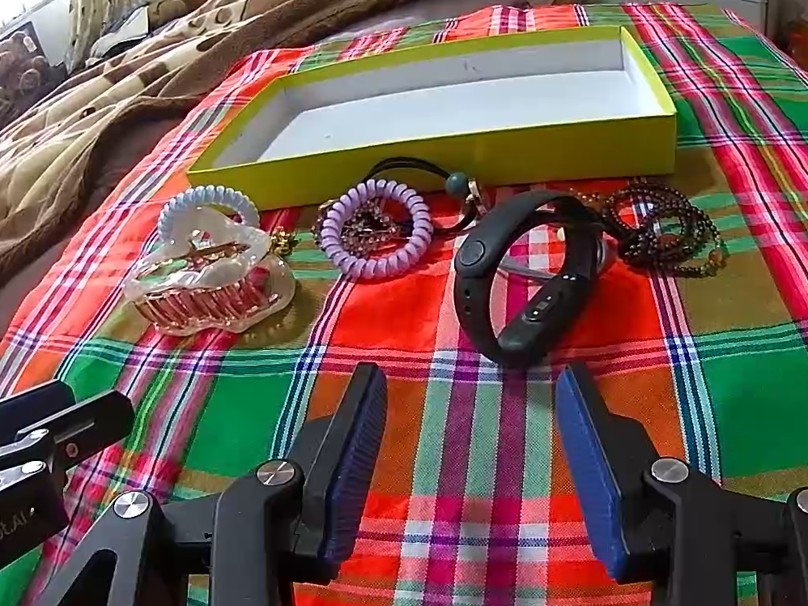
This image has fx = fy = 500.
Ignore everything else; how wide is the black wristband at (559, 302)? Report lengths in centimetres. 6.0 cm.
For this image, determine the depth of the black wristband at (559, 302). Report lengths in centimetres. 17.6 cm.
